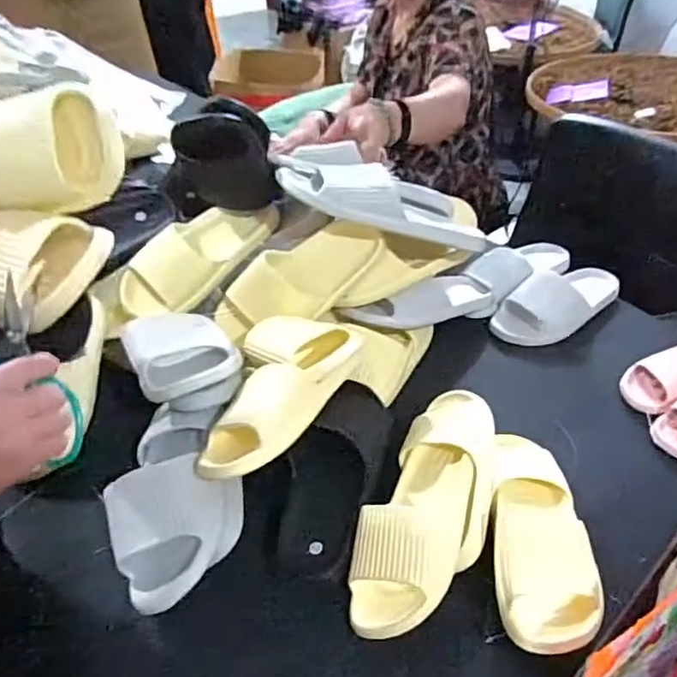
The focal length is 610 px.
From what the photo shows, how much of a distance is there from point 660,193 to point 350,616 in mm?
1034

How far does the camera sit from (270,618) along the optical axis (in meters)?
0.630

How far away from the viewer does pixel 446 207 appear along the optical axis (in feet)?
2.918

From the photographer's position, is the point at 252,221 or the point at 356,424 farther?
the point at 252,221

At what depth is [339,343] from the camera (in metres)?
0.732

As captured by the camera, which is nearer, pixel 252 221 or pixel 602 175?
pixel 252 221

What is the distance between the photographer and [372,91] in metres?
1.555

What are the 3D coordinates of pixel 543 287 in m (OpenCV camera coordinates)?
(0.341, -0.084, 0.978)

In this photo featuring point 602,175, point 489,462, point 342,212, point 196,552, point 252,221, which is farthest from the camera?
point 602,175

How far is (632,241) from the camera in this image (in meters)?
1.240

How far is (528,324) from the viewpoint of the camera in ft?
3.142

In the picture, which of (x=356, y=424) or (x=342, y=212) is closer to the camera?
(x=356, y=424)

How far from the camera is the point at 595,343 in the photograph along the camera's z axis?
0.911 meters

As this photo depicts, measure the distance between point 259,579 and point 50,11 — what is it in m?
2.285

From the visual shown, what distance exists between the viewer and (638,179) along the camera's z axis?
47.47 inches

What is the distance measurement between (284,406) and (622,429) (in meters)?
0.462

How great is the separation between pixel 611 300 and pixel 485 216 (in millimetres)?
631

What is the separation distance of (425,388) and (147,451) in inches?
14.99

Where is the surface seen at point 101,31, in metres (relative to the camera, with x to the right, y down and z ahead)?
(-0.826, -1.092, 2.531)

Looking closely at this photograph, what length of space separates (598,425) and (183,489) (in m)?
0.540

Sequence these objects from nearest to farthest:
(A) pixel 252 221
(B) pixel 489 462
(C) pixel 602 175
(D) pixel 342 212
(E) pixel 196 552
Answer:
(E) pixel 196 552 → (B) pixel 489 462 → (D) pixel 342 212 → (A) pixel 252 221 → (C) pixel 602 175

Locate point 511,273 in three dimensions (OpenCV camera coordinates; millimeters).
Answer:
(292, -107, 1003)

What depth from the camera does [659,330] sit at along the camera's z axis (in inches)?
36.19
